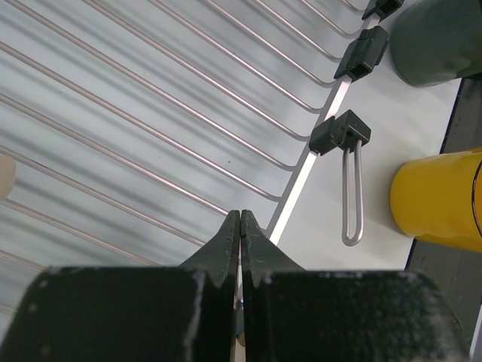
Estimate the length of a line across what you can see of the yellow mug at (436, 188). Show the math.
Real size ≈ 7.8 cm
Opposite edges: (436, 156), (436, 242)
Apparent size = 242 − 156 = 86 px
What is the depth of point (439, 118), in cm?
32.6
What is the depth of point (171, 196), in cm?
21.6
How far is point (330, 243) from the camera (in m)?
0.27
